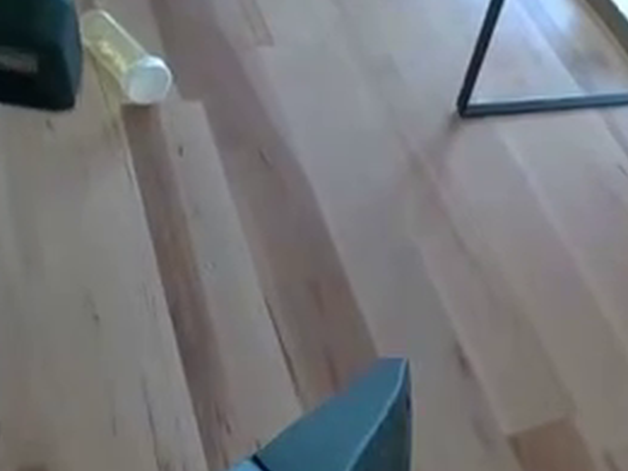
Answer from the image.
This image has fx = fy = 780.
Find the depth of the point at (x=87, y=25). ~50.6cm.
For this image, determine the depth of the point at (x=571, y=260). ~44.2cm.
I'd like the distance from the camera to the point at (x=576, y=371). ~39.2cm.
